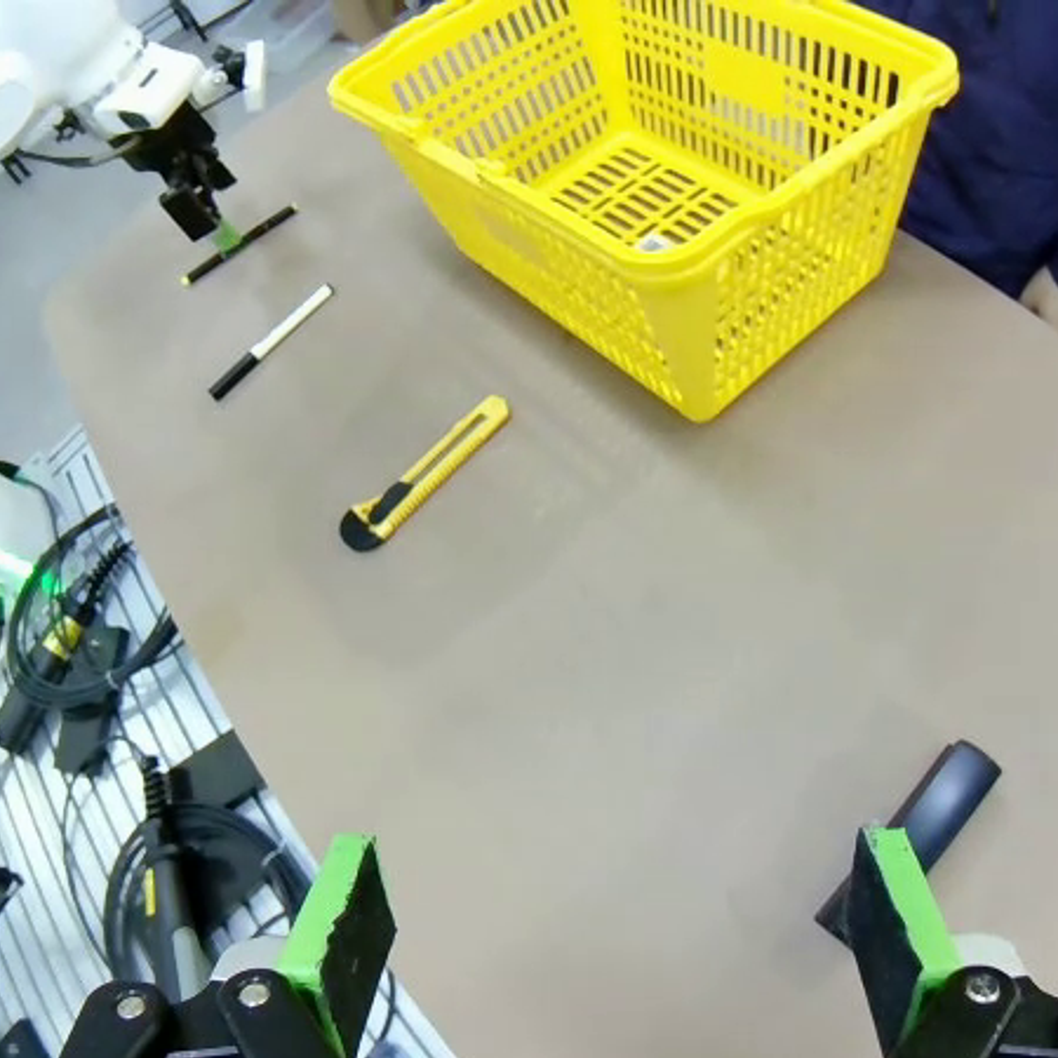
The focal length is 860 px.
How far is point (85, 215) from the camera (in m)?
2.50
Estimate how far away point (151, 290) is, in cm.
75.2
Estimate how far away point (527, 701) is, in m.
0.50
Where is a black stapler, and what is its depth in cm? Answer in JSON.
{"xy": [948, 795], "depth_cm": 37.9}
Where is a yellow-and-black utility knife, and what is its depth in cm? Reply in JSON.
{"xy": [426, 471], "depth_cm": 57.0}
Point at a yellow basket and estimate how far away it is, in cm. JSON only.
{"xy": [654, 165], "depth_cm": 65.8}
